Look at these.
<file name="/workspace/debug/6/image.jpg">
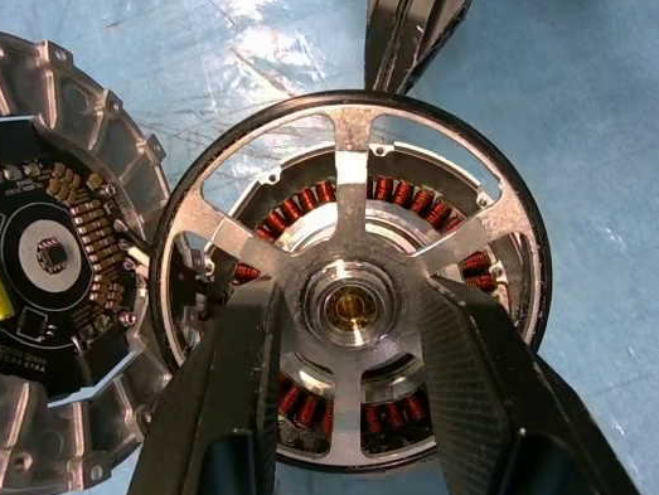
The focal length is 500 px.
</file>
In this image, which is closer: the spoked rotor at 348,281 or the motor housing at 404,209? The spoked rotor.
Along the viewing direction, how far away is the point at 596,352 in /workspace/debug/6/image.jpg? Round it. 16 centimetres.
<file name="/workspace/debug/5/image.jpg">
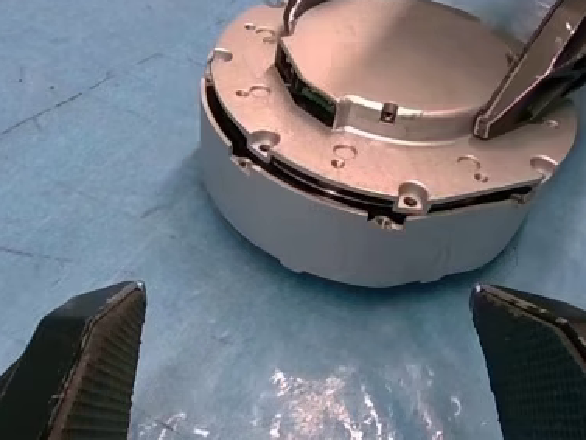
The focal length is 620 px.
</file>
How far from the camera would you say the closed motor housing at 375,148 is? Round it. 14 centimetres.
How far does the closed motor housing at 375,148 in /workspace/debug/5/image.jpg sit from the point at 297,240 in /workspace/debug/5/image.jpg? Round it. 3 centimetres.
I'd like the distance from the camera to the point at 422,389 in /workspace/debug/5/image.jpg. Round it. 14 centimetres.
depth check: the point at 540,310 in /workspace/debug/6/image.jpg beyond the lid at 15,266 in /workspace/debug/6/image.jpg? Yes.
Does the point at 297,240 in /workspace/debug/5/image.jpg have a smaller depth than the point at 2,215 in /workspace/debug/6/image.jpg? No.
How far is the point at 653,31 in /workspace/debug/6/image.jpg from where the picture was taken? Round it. 19 centimetres.
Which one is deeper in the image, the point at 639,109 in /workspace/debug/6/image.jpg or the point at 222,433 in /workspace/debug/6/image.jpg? The point at 639,109 in /workspace/debug/6/image.jpg.
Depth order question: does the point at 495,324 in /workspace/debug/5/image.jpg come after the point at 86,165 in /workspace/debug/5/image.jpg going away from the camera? No.
